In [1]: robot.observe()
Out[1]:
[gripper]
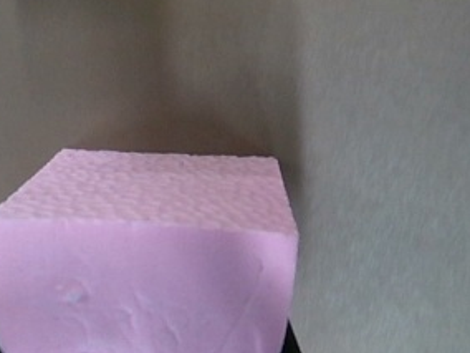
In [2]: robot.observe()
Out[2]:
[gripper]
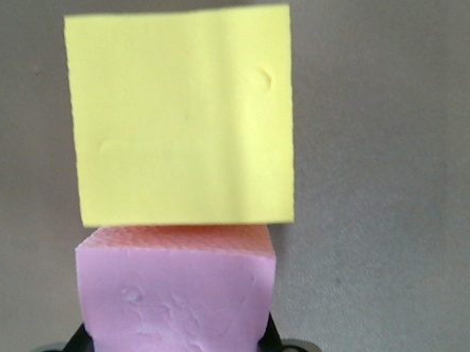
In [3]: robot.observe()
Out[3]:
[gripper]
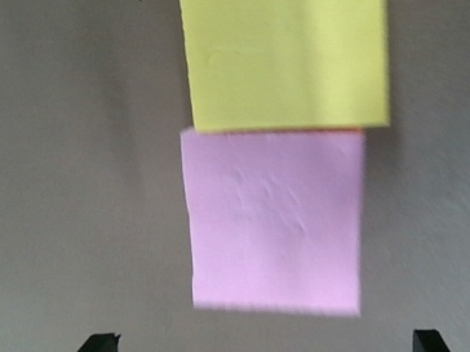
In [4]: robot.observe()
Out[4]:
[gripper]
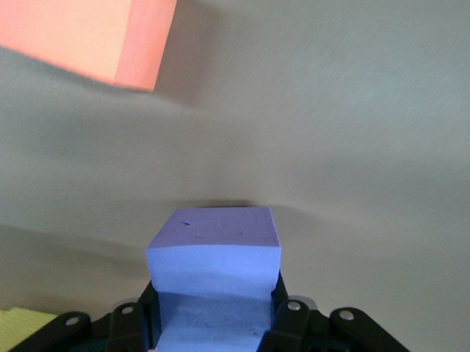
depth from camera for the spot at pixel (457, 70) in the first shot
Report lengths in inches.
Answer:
6.7 inches.
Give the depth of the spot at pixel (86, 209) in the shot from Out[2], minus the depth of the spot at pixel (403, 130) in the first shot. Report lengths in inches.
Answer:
-2.4 inches.
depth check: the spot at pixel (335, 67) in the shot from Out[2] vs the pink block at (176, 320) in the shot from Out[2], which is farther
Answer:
The spot at pixel (335, 67) in the shot from Out[2].
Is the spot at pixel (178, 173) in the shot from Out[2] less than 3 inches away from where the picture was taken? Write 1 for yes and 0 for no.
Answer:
0
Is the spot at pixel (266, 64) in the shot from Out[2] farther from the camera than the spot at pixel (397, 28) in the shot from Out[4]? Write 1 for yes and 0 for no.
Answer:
0
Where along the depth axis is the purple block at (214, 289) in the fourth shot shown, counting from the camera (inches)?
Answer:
4.9 inches.
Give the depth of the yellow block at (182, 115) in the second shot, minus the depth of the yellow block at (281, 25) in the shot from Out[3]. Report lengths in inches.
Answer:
-1.6 inches.
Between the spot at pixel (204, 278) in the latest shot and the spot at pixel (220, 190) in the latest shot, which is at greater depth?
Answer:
The spot at pixel (220, 190) in the latest shot.
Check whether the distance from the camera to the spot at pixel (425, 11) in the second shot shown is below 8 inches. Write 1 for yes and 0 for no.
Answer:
1
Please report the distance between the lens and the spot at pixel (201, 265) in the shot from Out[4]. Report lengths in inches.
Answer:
4.8 inches.
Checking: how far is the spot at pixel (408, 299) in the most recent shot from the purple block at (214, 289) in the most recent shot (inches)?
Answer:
6.6 inches.
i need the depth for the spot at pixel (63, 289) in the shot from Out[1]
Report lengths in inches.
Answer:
4.9 inches.
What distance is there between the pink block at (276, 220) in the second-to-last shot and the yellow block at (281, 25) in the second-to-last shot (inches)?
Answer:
2.5 inches.
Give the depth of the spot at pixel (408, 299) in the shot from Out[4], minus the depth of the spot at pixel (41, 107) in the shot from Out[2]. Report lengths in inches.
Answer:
1.7 inches.
